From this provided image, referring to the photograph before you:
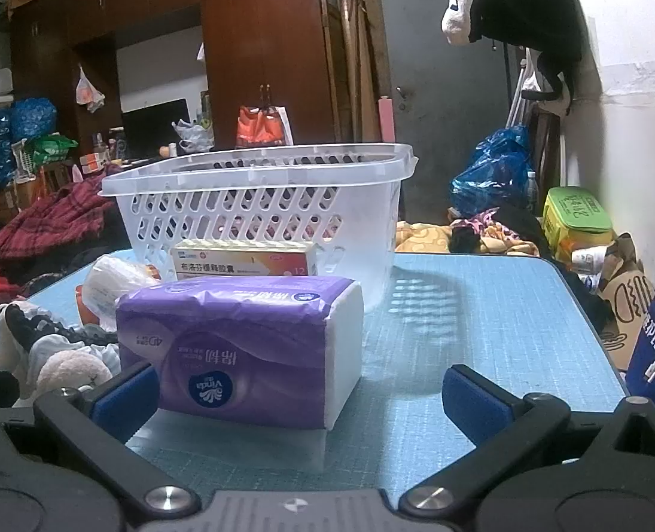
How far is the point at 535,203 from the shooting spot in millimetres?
1546

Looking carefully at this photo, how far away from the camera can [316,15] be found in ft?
7.49

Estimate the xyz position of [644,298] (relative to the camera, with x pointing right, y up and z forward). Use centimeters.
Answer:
(73.0, -7.5, 83.6)

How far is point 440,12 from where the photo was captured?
238.7 cm

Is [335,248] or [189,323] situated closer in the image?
[189,323]

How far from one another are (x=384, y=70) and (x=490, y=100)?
0.70 meters

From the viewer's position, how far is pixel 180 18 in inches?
102.24

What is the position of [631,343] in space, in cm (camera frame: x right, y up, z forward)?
(65.9, -16.6, 79.1)

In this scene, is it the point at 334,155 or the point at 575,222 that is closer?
the point at 334,155

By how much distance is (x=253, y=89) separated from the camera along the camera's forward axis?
8.247 feet

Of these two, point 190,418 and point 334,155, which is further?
point 334,155

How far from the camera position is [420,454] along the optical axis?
216 millimetres

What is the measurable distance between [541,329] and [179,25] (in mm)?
3224

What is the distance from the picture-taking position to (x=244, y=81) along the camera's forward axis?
2504mm

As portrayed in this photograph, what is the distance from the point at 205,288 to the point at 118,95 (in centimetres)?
362.3

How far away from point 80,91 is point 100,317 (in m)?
3.29

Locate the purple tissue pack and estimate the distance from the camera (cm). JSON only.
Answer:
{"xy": [242, 341], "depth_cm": 20.5}

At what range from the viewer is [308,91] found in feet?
8.03
